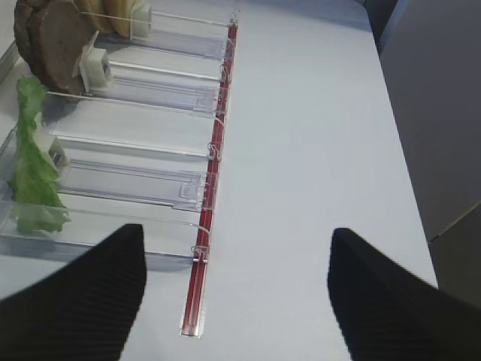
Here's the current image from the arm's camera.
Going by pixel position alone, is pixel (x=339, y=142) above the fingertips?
yes

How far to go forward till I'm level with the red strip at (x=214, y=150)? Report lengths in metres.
0.243

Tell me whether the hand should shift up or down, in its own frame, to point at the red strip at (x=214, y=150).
down

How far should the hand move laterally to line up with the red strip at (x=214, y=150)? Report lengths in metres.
0.026 to the left

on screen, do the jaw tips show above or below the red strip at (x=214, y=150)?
below

